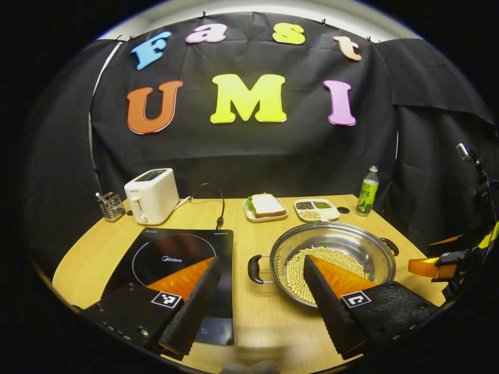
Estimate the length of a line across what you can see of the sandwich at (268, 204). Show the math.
Real span ≈ 11.1 cm
Opposite edges: (249, 206), (280, 203)
Span in pixels = √((280 − 249)² + (206 − 203)²) = 31 px
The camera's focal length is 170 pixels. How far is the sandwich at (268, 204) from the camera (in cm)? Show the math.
Depth = focal length × real span ÷ span in pixels = 170 × 11.1 ÷ 31 = 60.9 cm
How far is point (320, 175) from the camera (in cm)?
81.2
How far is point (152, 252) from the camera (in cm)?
28.2
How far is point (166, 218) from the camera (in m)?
0.497
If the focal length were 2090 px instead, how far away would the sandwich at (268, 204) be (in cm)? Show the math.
Depth = focal length × real span ÷ span in pixels = 2090 × 11.1 ÷ 31 = 748.4 cm
